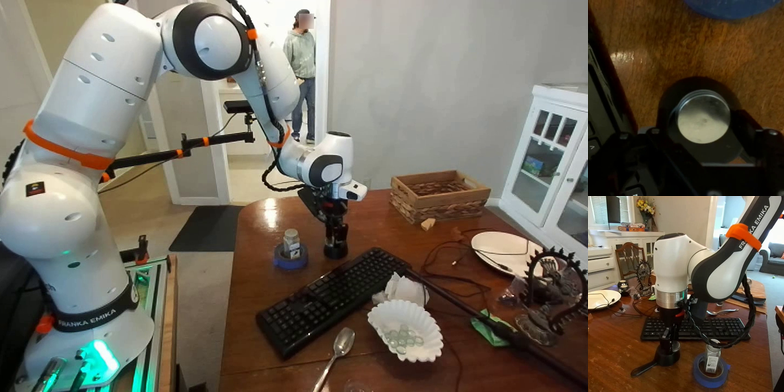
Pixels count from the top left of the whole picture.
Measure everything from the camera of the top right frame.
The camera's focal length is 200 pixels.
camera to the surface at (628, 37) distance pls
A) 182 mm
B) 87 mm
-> A)
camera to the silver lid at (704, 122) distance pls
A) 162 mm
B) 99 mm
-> A)
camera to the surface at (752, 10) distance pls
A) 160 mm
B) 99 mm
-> A)
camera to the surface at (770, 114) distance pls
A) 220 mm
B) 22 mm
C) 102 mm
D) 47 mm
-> A)
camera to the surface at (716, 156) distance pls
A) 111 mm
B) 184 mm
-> B)
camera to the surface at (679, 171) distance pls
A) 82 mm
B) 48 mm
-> A)
